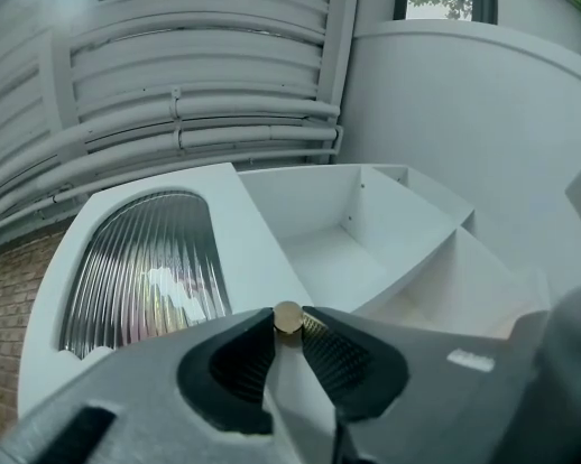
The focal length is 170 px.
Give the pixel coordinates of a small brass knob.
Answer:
[287,316]

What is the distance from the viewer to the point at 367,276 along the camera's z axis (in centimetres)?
48.2

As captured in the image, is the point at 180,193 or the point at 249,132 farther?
the point at 249,132

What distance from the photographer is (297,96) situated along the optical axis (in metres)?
1.145

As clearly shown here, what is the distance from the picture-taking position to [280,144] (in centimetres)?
100.3

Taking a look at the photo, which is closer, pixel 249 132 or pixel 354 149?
pixel 249 132

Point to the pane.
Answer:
(143, 267)

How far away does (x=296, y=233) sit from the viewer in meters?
0.550

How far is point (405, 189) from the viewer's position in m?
0.404

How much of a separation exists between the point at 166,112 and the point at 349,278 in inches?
39.49

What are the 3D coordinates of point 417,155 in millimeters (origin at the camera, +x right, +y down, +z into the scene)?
(754, -446, 817)

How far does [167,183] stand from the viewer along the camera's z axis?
231mm

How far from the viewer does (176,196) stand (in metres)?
0.221

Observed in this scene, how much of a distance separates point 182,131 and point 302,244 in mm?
793

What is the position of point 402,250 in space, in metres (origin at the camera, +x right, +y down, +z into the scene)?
(0.324, 0.055, 0.444)

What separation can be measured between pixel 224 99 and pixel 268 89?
0.560m

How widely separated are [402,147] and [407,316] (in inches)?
38.64

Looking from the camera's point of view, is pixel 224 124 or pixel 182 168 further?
pixel 224 124

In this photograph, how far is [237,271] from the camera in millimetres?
140
